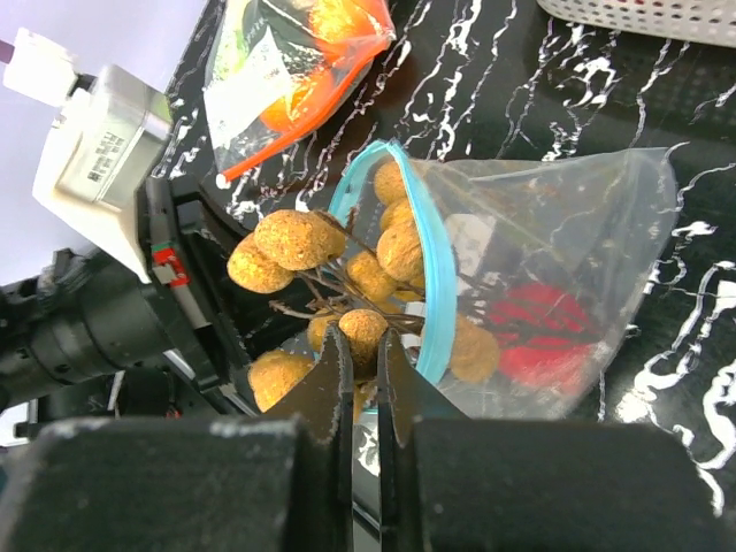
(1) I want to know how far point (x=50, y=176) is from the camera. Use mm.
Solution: Depth: 152 mm.
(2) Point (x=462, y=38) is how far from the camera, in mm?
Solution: The depth is 419 mm.
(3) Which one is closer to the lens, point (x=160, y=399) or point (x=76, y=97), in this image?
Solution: Point (x=76, y=97) sits closer.
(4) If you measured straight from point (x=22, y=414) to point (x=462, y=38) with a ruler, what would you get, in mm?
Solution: My estimate is 507 mm.
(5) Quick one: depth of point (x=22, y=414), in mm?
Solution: 368 mm or so.
